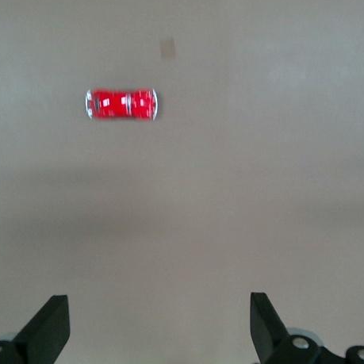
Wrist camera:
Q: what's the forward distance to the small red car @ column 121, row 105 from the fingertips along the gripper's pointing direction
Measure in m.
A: 0.339
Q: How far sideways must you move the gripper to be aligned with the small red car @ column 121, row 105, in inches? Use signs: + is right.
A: -3.3
